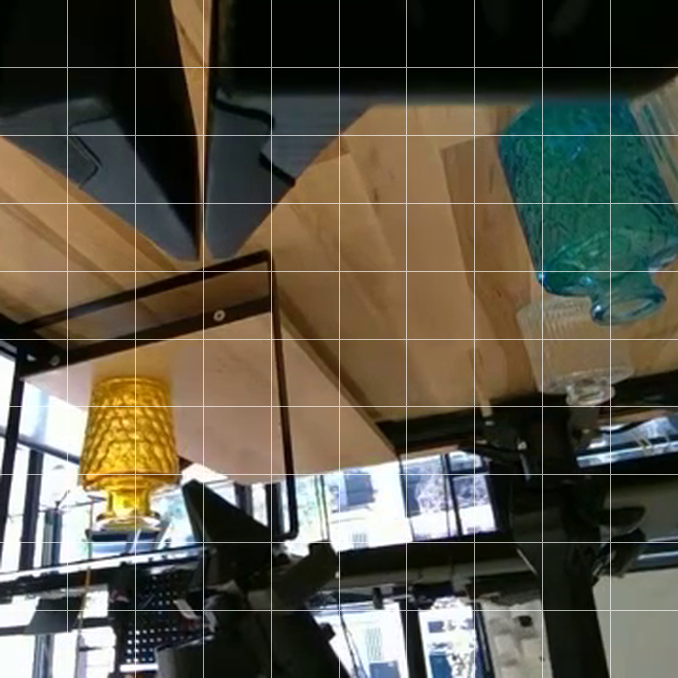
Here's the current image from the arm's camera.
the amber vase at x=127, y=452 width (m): 0.07
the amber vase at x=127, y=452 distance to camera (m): 0.43
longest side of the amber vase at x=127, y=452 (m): 0.11
